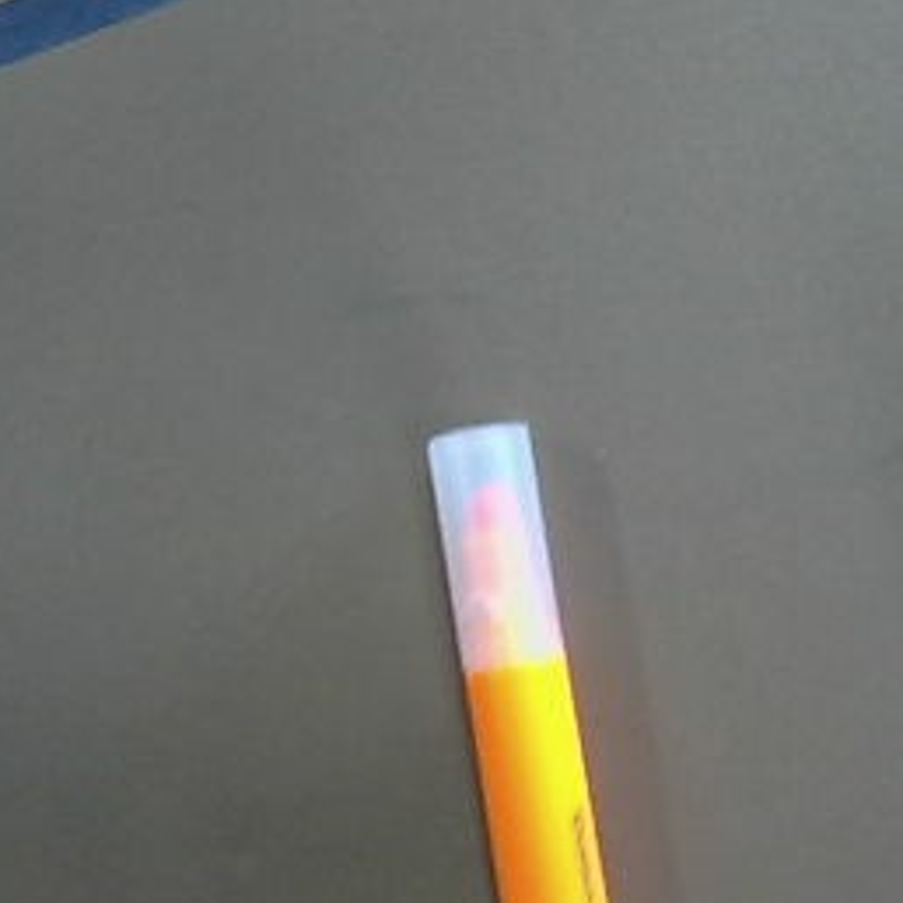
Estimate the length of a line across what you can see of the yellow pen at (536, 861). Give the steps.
True size ≈ 1.6 cm
Opposite edges: (494, 869), (597, 852)
Apparent size = sqrt((597 - 494)^2 + (869 - 852)^2) = 104 px
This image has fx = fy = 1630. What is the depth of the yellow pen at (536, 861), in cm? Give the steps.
Distance = focal length * true size / apparent size = 1630 * 1.6 / 104 = 25.1 cm
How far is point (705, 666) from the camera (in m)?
0.253
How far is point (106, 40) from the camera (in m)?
0.264
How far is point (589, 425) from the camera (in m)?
0.257
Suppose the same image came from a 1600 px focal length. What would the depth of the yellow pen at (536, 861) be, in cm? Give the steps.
Distance = focal length * true size / apparent size = 1600 * 1.6 / 104 = 24.6 cm
